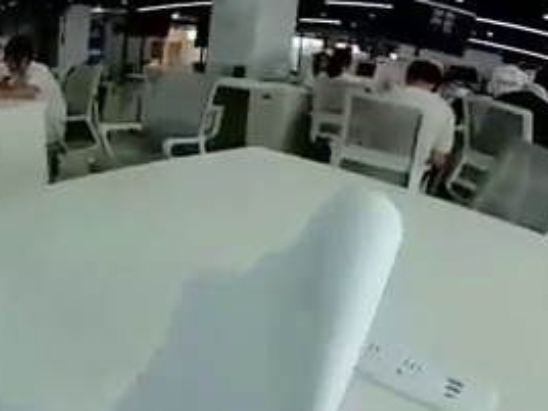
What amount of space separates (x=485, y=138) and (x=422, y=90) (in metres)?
0.428

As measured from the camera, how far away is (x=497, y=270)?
56.0 cm

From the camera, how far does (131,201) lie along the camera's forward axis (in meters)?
0.682

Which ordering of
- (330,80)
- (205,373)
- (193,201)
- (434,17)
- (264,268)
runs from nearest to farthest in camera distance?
(205,373)
(264,268)
(193,201)
(434,17)
(330,80)

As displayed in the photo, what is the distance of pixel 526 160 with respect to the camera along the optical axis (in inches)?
39.53

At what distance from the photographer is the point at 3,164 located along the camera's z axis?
5.854 feet

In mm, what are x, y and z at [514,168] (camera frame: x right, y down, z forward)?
(648, -114, 1040)

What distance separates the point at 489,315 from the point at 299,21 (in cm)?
733.0

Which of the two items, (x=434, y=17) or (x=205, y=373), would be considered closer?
(x=205, y=373)

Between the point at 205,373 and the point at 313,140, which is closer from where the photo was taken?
the point at 205,373

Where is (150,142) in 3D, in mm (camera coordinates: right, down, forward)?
(-730, -383, 2462)

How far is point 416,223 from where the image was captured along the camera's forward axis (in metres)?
0.714

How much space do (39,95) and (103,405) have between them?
8.153ft

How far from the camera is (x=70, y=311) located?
0.375 m

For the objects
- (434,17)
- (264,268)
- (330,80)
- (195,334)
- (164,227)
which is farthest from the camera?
(330,80)

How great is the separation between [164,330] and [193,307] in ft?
0.150

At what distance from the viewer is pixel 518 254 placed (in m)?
0.633

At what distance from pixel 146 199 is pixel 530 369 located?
1.991ft

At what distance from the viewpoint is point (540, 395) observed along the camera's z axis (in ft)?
1.009

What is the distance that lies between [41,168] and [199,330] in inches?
77.21

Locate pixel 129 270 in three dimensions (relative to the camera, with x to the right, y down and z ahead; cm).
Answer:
(-16.4, 7.1, 46.6)

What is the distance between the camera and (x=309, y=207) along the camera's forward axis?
0.735m

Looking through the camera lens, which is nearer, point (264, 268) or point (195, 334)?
point (195, 334)
